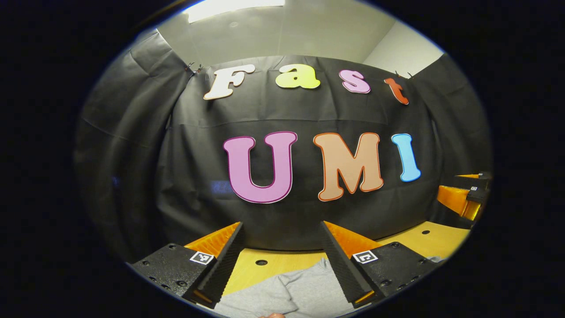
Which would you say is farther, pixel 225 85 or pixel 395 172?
pixel 225 85

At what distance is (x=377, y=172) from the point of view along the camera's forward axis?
536 millimetres

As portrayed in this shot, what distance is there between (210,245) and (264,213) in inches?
19.45

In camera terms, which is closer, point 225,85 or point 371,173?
point 371,173

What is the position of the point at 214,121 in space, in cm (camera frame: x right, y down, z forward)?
(-32.8, -21.8, 60.7)

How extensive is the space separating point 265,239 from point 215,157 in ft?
1.555

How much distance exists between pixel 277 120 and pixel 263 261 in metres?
0.721

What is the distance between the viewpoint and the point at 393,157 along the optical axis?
1.737ft

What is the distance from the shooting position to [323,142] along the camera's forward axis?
0.567 m

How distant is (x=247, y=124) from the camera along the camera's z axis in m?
0.599

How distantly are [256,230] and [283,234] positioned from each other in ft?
0.399

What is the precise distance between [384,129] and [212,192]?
0.901m

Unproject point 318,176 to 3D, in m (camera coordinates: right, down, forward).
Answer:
(0.143, 0.069, 0.551)

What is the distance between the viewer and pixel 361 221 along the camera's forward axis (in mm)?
512

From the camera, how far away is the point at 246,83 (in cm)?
64.3

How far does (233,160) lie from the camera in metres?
0.575

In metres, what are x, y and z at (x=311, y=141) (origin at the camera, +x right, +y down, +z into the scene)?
(0.124, -0.093, 0.576)

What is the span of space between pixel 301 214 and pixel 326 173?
216mm

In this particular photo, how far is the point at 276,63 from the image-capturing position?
2.204 ft

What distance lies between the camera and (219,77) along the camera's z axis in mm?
655
